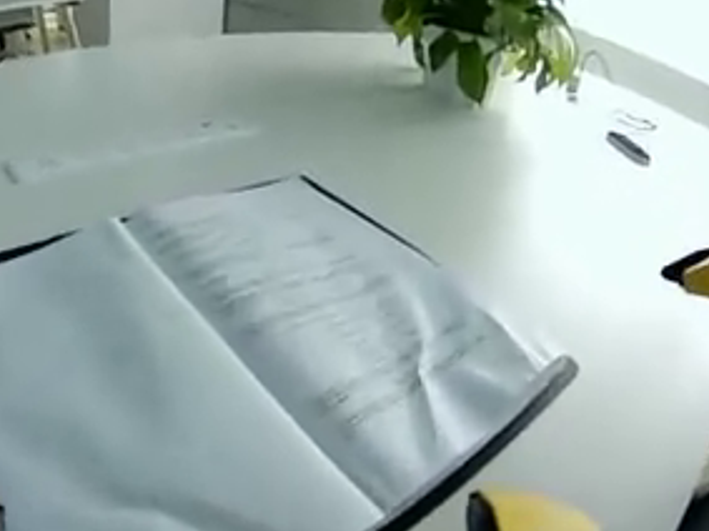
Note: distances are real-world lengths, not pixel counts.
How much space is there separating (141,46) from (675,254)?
1.030 metres

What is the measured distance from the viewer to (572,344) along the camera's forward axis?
1.220 feet

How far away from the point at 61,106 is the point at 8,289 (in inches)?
16.98

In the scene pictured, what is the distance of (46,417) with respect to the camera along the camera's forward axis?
8.99 inches

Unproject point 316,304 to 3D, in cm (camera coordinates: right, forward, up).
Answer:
(-2.4, 34.0, -2.5)

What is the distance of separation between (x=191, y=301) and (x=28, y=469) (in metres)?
0.148

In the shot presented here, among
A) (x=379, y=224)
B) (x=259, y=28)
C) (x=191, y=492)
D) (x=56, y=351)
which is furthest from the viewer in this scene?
(x=259, y=28)

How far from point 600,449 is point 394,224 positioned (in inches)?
10.41

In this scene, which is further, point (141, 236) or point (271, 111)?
point (271, 111)

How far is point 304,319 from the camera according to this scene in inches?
12.82

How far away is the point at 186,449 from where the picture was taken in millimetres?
232

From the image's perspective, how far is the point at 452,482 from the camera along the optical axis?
0.255 meters

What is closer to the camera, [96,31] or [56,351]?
[56,351]

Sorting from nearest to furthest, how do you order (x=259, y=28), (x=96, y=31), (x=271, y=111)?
1. (x=271, y=111)
2. (x=96, y=31)
3. (x=259, y=28)

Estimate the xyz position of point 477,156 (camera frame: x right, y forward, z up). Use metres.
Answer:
(0.165, 0.672, 0.140)

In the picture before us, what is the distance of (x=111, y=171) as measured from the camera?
47.3cm

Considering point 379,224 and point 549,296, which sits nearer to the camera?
point 549,296

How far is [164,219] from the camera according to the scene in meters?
0.385

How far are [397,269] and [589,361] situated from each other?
0.535 feet

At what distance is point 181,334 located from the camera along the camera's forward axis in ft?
0.964

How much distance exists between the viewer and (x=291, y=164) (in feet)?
1.798

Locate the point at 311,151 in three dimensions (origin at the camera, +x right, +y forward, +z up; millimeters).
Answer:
(-46, 587, 129)

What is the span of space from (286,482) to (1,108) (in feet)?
2.180
